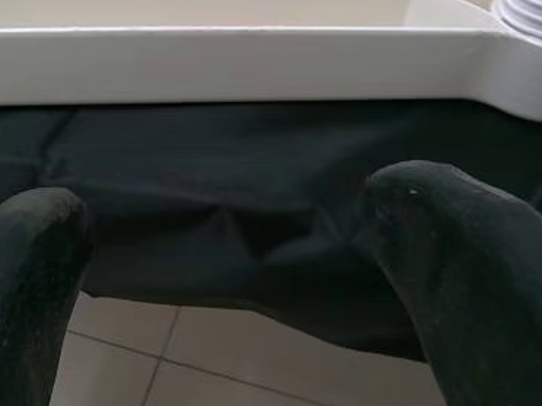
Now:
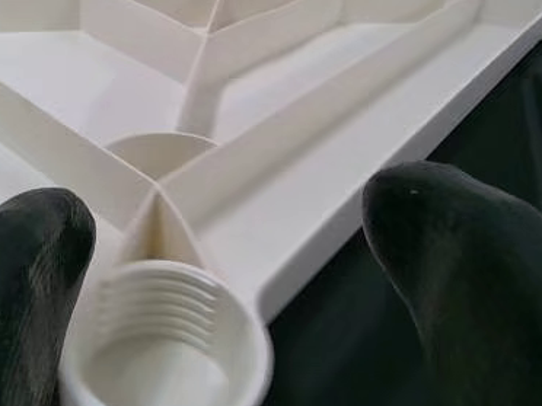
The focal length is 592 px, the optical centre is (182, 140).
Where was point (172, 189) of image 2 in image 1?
moved
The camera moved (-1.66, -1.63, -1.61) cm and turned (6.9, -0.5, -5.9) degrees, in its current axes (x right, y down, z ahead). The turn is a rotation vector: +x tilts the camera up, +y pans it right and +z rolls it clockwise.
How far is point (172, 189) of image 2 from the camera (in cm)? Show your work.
Same point in image 1: it moved, so can't triangulate
Depth ≈ 18.5 cm
